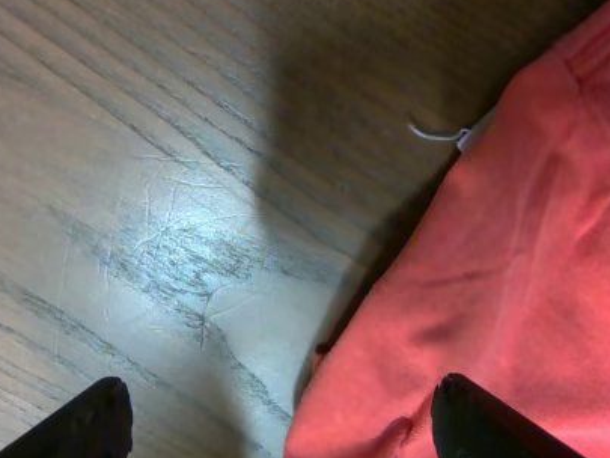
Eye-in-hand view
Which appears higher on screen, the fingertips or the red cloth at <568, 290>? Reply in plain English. The red cloth at <568, 290> is higher in the photo.
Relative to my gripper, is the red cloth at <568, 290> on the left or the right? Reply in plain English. Right, judging by the image.
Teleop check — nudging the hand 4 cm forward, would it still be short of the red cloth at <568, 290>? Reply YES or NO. YES
